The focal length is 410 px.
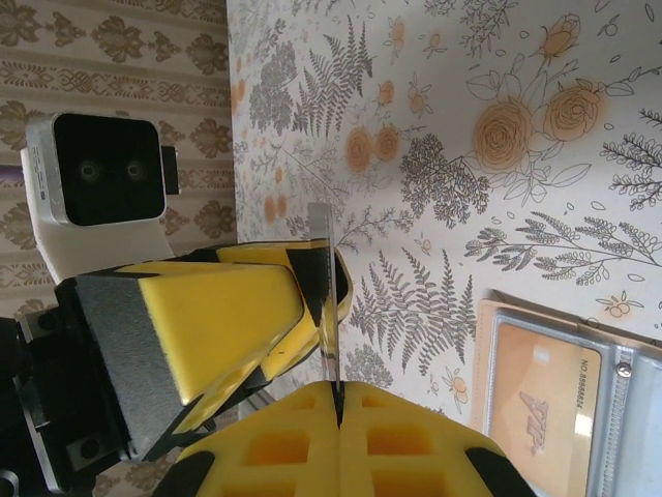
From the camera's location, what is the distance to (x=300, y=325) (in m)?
0.144

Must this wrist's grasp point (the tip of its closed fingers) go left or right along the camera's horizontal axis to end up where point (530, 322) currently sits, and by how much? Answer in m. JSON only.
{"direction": "right", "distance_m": 0.105}

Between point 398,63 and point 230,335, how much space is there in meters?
0.270

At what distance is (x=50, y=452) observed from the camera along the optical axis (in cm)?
12.6

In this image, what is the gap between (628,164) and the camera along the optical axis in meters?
0.181

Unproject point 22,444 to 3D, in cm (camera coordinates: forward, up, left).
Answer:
(13.6, -6.7, 10.6)

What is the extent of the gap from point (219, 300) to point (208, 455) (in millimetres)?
49

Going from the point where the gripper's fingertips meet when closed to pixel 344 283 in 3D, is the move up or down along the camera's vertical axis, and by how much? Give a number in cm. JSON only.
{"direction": "up", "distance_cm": 2.4}

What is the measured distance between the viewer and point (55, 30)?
1.892 feet

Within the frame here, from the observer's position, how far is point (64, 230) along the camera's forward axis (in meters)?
0.161

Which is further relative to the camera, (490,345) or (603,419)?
(490,345)

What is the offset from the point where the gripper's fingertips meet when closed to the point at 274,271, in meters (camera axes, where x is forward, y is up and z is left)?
(0.018, 0.029, 0.018)

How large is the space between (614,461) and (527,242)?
0.112m

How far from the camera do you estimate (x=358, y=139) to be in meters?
0.357

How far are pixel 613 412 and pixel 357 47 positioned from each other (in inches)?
12.54

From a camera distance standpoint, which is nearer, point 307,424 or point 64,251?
point 307,424

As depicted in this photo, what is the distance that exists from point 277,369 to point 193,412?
0.050 meters

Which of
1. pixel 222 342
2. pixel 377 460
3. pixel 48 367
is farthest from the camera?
pixel 48 367

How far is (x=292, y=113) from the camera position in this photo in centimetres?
46.5

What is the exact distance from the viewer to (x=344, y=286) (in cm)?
13.3

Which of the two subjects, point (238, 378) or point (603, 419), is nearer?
point (238, 378)

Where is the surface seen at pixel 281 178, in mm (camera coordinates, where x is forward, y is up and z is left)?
(503, 86, 65)

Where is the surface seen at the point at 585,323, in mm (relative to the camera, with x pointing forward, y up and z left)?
(202, -38, -127)

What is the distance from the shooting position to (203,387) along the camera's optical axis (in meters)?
0.101

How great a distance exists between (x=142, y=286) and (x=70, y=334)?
59mm

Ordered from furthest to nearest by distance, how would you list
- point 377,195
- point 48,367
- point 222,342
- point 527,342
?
point 377,195, point 527,342, point 48,367, point 222,342

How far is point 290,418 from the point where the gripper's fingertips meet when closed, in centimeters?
2.3
